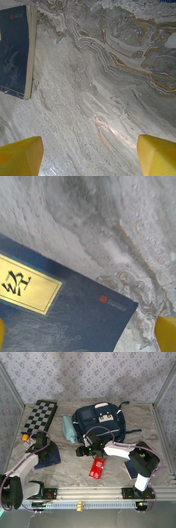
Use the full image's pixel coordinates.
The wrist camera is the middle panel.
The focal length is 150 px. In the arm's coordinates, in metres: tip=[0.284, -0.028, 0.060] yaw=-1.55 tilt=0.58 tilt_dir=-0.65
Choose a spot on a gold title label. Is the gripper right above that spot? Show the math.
Gold title label: at (0, 278)
Going straight down, the gripper lands at: (62, 310)
Gap right in the picture ≈ -0.046 m
Gap up in the picture ≈ 0.028 m
Picture right, in the arm's axes = (cos(yaw), sin(yaw)) = (cos(-1.55), sin(-1.55)) = (0.021, -1.000)
Picture up, in the arm's axes = (-sin(yaw), cos(yaw)) = (1.000, 0.021)
Move = gap right × picture right + gap up × picture up = -0.046 × (0.021, -1.000) + 0.028 × (1.000, 0.021) = (0.027, 0.047) m
Goal = tip + move = (0.284, -0.028) + (0.027, 0.047) = (0.311, 0.019) m
Distance to move = √(0.027² + 0.047²) = 0.054 m
Lined up (within 0.02 m)? 0.054 ≥ 0.02, so no
